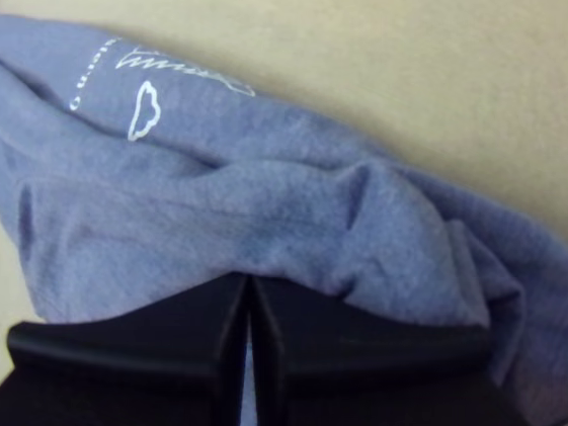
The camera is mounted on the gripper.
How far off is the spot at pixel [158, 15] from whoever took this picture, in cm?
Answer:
13.2
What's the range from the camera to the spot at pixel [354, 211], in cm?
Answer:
8.9
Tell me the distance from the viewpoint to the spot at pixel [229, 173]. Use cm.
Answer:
10.3
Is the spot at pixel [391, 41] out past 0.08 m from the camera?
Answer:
yes
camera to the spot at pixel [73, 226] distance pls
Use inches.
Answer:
5.2
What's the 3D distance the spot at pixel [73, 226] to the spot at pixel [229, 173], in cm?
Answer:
8.2
